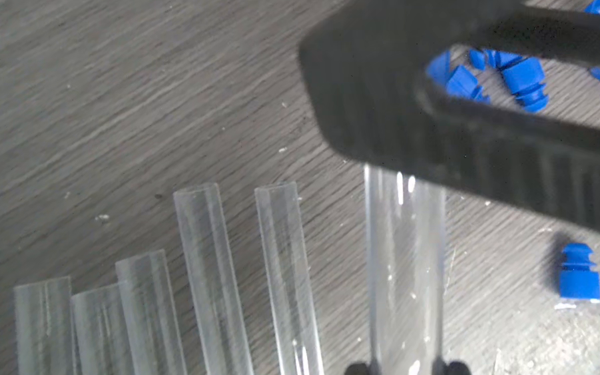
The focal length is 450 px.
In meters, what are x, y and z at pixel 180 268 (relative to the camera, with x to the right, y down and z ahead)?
(-0.042, 0.027, 0.182)

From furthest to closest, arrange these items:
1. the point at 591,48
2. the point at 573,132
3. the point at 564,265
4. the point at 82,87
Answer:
the point at 82,87
the point at 564,265
the point at 591,48
the point at 573,132

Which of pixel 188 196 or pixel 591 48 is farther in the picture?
pixel 188 196

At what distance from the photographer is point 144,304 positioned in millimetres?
182

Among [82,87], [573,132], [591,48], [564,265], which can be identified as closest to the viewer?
[573,132]

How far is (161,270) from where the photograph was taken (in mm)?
182

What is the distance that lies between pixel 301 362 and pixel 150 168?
0.089 meters

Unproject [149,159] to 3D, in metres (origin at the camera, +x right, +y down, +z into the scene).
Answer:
(-0.055, -0.011, 0.186)

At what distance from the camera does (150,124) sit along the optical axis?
18.7 centimetres

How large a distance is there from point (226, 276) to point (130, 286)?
1.32 inches

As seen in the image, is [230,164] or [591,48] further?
[230,164]

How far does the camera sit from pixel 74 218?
0.187m

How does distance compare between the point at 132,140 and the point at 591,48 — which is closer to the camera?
the point at 591,48

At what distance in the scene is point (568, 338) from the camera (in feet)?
0.561

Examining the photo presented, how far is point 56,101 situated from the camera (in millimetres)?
190

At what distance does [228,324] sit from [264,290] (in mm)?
17

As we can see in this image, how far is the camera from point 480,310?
0.570 feet

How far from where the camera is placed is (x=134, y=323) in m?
0.182

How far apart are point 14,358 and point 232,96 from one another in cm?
11.3

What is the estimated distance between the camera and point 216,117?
0.185 metres

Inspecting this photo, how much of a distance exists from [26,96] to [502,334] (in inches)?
8.00

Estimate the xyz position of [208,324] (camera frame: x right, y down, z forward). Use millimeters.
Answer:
(-31, 46, 180)

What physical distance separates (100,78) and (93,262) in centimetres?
6.5
